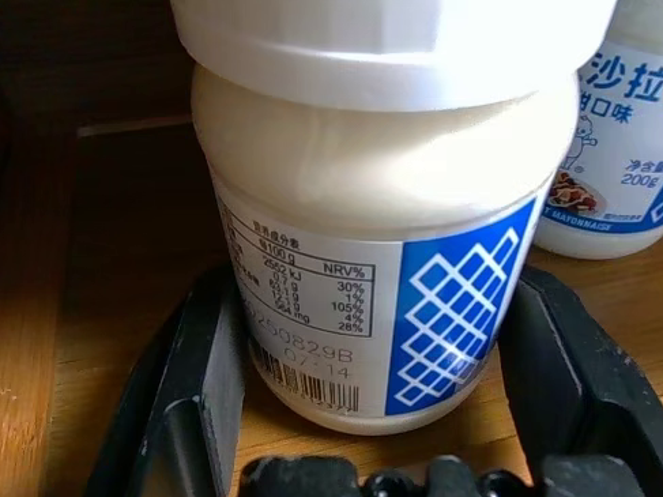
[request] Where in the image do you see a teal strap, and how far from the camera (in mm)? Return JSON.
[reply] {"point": null, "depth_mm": null}
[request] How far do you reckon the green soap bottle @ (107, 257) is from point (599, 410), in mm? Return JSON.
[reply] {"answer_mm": null}
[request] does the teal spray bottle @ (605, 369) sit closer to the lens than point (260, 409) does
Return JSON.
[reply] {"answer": null}
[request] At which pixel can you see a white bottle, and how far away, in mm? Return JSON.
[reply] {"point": [372, 194], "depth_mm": 63}
